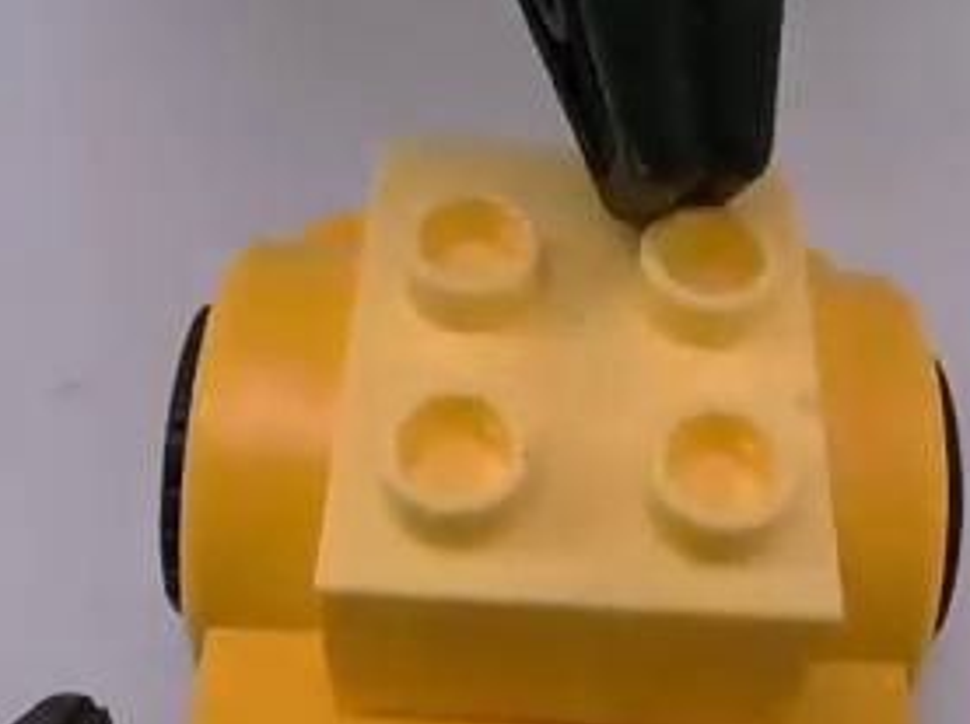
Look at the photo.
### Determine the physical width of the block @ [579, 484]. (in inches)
About 1.2 in.

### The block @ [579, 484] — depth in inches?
About 3.4 in.

